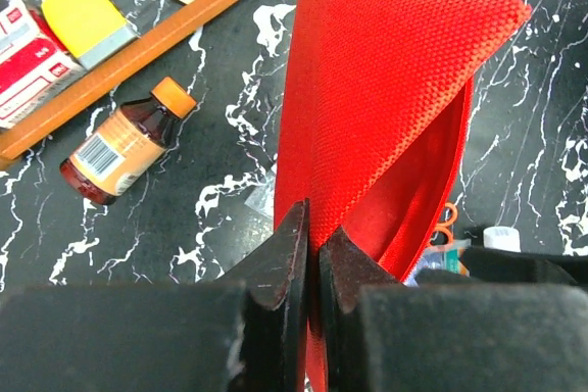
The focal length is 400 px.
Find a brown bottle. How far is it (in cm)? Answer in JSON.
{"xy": [139, 131], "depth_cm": 27.3}
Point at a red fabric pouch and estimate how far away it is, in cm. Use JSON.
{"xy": [393, 39], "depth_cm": 9.4}
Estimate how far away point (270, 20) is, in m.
0.319
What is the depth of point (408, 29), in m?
0.091
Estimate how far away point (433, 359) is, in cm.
2.9
